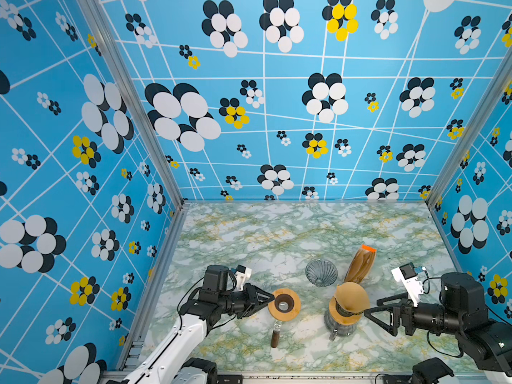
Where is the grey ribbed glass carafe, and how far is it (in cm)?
(334, 328), 79.5 cm
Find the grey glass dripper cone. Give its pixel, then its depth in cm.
(320, 272), 95.2 cm
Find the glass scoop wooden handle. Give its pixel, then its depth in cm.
(274, 342), 79.5 cm
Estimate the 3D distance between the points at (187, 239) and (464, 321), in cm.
97.3
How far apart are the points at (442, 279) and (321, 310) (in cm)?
46.2
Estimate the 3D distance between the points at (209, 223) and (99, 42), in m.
0.679
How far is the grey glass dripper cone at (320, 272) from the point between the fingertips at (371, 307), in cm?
31.9
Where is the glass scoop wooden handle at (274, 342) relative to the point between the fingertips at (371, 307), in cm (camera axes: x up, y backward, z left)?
-15.1, -14.8, 24.7
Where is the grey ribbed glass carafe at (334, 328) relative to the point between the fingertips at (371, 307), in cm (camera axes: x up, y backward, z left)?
-11.1, -14.8, 6.5
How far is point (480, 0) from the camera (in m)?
0.714
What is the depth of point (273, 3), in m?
0.716
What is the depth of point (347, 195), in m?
1.249
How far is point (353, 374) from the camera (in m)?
0.788
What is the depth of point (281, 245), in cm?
107.7
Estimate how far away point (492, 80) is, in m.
0.848
